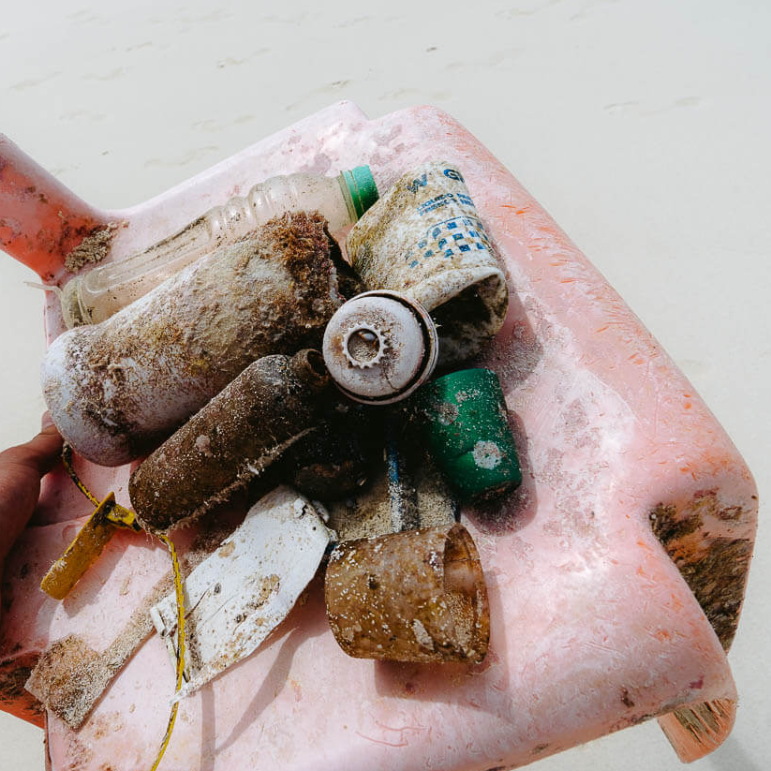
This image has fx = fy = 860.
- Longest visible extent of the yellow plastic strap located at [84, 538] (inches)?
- 2.7in
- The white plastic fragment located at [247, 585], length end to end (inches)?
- 4.5in
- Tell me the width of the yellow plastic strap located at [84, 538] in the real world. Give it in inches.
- 0.7in
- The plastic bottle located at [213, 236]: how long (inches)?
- 8.8in
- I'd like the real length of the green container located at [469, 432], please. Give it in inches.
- 2.3in
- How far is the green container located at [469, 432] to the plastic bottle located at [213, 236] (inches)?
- 9.8in
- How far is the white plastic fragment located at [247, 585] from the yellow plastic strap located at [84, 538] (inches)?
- 4.6in
